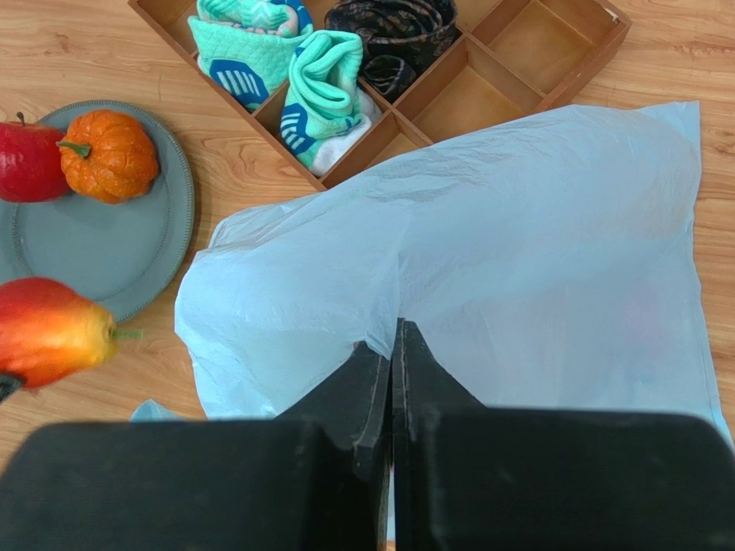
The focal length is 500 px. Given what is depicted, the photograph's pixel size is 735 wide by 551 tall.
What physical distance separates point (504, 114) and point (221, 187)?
0.868 feet

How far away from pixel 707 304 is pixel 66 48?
2.134 ft

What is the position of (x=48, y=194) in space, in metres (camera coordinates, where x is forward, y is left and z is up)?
(0.457, 0.287, 0.073)

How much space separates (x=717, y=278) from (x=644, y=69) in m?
0.18

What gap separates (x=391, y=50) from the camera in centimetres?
37.6

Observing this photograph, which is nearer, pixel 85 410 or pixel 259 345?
pixel 259 345

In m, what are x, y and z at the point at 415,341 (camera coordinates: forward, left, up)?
(0.124, -0.012, -0.017)

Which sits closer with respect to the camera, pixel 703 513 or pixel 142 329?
pixel 703 513

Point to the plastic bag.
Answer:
(506, 253)

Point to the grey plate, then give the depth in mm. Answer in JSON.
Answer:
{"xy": [127, 258], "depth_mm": 469}

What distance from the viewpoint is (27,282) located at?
0.28 metres

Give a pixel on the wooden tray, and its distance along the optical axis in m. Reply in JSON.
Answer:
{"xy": [552, 47], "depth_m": 0.415}

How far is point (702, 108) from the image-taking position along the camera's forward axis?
0.39 meters

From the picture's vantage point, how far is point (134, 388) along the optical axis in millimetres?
464

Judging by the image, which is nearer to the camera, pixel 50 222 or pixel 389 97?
pixel 389 97

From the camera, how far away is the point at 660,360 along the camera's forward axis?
0.35 m

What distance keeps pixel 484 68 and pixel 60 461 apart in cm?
43.5

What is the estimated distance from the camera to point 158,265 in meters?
0.45

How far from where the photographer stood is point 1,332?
260 mm

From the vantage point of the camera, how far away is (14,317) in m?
0.26
